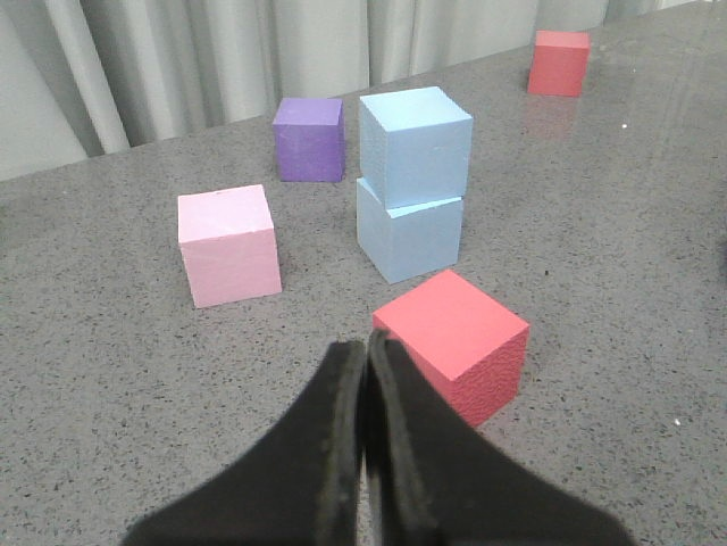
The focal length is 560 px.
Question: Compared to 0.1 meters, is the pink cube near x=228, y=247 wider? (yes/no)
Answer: no

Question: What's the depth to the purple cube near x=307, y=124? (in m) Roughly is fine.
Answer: Maybe 0.50 meters.

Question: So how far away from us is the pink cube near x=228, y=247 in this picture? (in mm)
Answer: Around 375 millimeters.

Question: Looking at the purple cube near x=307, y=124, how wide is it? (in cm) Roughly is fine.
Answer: Close to 6 centimeters.

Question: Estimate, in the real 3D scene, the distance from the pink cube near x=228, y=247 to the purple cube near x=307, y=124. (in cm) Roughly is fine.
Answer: Estimated: 17 centimeters.

